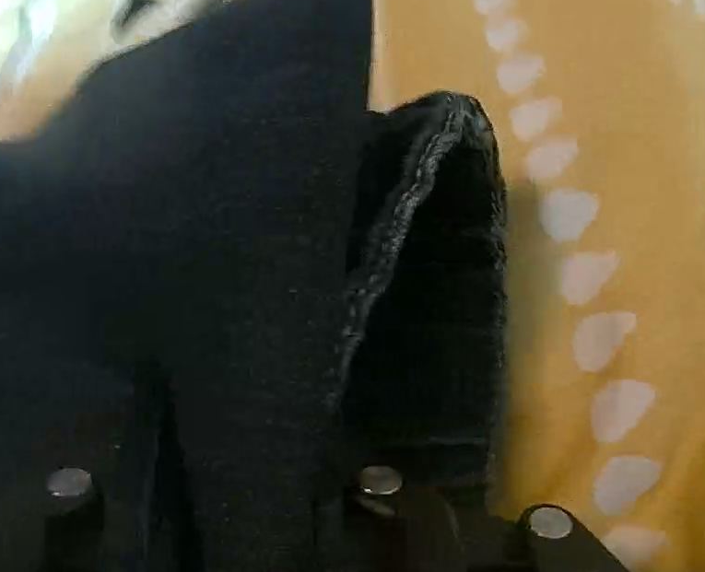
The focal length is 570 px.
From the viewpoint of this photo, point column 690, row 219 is 0.157 m away.
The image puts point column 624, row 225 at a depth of 0.164 m.
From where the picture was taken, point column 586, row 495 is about 0.141 m away.
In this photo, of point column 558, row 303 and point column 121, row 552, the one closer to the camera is point column 121, row 552.
